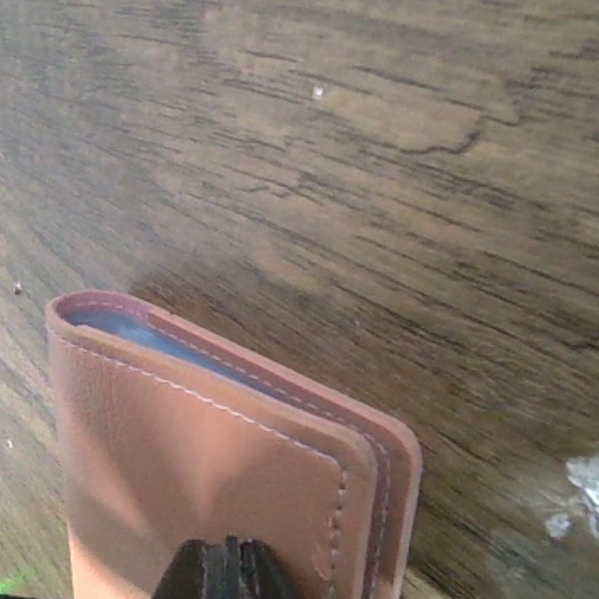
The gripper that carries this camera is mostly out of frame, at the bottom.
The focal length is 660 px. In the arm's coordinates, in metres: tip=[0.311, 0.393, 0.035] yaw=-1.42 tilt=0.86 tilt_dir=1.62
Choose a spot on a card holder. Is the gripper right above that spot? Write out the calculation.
Card holder: at (190, 438)
Going straight down, the gripper lands at: (314, 525)
Error right in the picture: about -0.009 m
Error up in the picture: about 0.019 m
Picture right, in the arm's axes = (cos(yaw), sin(yaw)) = (cos(-1.42), sin(-1.42)) = (0.150, -0.989)
Picture up, in the arm's axes = (-sin(yaw), cos(yaw)) = (0.989, 0.150)
Move = error right * picture right + error up * picture up = -0.009 * (0.150, -0.989) + 0.019 * (0.989, 0.150) = (0.017, 0.012) m
Goal = tip + move = (0.311, 0.393) + (0.017, 0.012) = (0.328, 0.405) m
Length of the move = sqrt(0.017^2 + 0.012^2) = 0.021 m
Lined up (within 0.02 m)? 0.021 >= 0.02, so no
